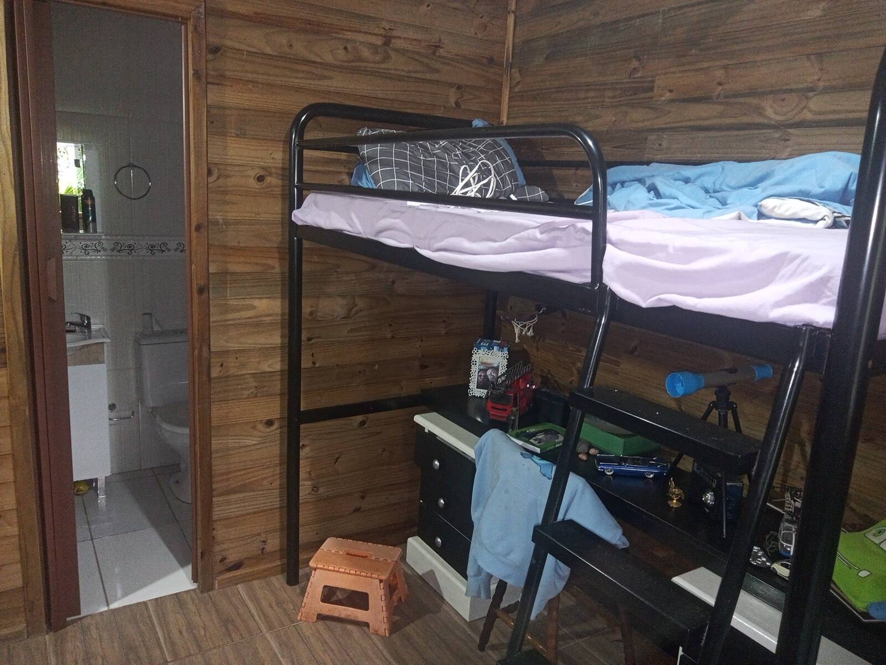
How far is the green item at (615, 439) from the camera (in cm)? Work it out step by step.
Opposite edges: (584, 420), (656, 450)
Real size: about 27.9 cm
Size in pixels = sqrt((656 - 584)^2 + (450 - 420)^2) = 78 px
Focal length: about 720 px
Distance from the camera = focal length * real size / size in pixels = 720 * 27.9 / 78 = 257.5 cm
